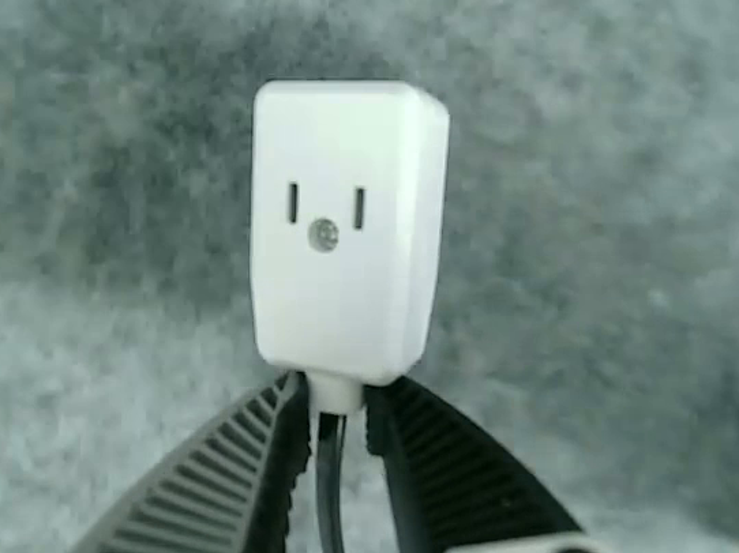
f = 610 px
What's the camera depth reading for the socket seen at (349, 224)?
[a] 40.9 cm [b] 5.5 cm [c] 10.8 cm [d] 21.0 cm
c

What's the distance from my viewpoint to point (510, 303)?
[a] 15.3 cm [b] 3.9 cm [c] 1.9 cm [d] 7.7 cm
a

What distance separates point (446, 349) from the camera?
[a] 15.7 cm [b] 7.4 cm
a

